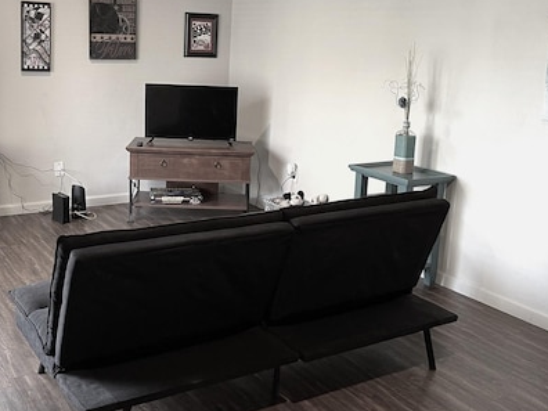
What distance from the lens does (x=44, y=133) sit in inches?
214

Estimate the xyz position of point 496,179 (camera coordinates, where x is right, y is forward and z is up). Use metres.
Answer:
(1.28, 3.95, 0.16)

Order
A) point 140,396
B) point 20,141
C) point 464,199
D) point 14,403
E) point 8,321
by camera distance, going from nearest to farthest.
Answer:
point 140,396 → point 14,403 → point 8,321 → point 464,199 → point 20,141

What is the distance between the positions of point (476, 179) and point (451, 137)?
0.31m

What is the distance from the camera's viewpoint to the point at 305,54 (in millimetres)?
5314

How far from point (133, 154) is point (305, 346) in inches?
117

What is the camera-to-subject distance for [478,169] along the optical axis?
4051mm

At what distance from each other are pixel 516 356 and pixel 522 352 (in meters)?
0.07

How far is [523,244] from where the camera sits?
387cm

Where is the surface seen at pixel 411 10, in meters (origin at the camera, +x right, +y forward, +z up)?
(0.90, 4.34, 1.27)

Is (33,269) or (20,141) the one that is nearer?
(33,269)

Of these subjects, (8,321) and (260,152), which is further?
(260,152)

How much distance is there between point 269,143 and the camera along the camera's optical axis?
19.4 feet

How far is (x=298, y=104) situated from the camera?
547cm

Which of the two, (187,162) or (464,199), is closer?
(464,199)

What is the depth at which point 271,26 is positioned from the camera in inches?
223

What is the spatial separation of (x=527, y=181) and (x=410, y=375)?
133cm

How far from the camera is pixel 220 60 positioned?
6200 millimetres

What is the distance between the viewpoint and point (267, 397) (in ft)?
9.62

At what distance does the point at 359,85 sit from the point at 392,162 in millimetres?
705

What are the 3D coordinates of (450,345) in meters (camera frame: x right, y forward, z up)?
(0.90, 3.55, -0.71)

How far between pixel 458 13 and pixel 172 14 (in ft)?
9.01

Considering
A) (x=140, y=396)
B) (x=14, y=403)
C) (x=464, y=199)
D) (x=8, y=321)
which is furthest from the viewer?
(x=464, y=199)
